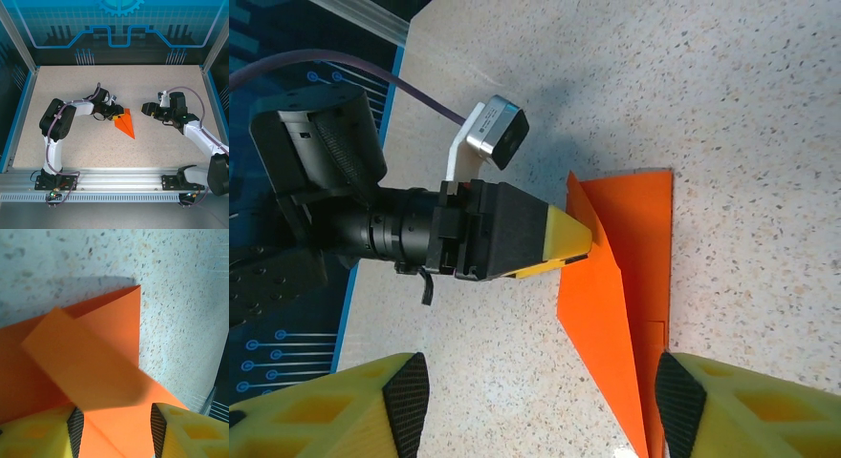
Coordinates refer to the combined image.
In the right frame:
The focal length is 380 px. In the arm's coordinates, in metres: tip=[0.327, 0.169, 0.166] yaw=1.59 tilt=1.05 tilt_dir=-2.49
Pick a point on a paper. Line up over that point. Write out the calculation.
Paper: pixel (597, 315)
Spot straight below the gripper: (757, 359)
Error right in the image ≈ -0.098 m
Error up in the image ≈ 0.031 m
Image right, in the arm's axes = (cos(yaw), sin(yaw)) = (cos(1.59), sin(1.59)) = (-0.019, 1.000)
Image up, in the arm's axes = (-sin(yaw), cos(yaw)) = (-1.000, -0.019)
Move = error right * image right + error up * image up = -0.098 * (-0.019, 1.000) + 0.031 * (-1.000, -0.019) = (-0.029, -0.099) m
Goal = tip + move = (0.327, 0.169) + (-0.029, -0.099) = (0.298, 0.070) m
Length of the move = sqrt((-0.029)^2 + (-0.099)^2) = 0.103 m
Already lined up (within 0.02 m)? 0.103 >= 0.02, so no
